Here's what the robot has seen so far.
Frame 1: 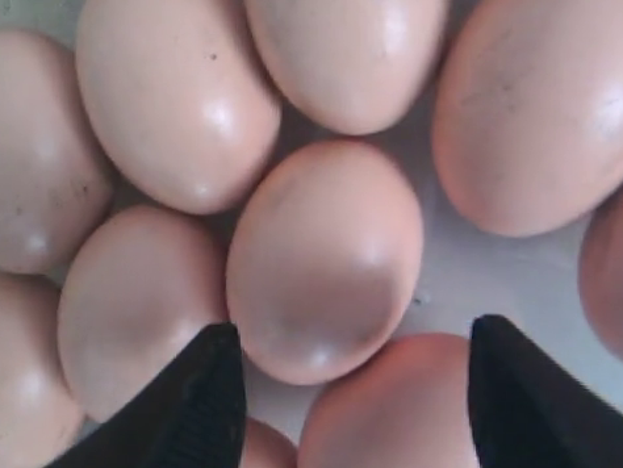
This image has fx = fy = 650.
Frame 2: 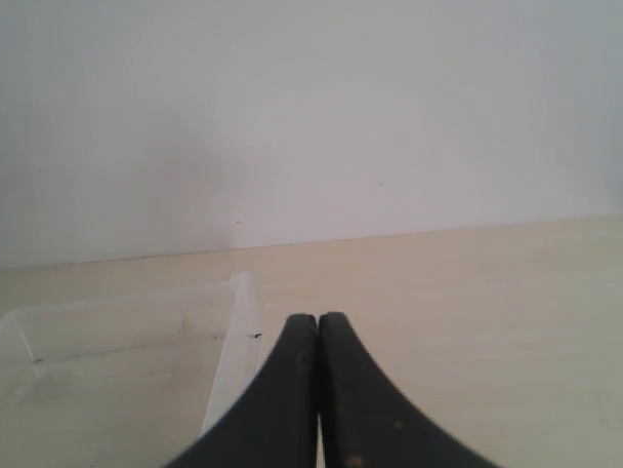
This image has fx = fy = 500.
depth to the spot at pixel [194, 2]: 56 centimetres
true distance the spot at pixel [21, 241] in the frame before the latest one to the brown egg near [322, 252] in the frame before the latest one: 7 centimetres
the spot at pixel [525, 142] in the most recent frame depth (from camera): 65 centimetres
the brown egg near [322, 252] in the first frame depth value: 13 centimetres
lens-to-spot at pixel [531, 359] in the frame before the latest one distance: 10 centimetres
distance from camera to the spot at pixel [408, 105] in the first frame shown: 13 centimetres
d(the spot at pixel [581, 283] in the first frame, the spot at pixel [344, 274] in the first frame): 5 centimetres
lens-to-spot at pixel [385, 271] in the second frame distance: 63 centimetres
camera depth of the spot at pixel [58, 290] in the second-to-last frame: 18 centimetres
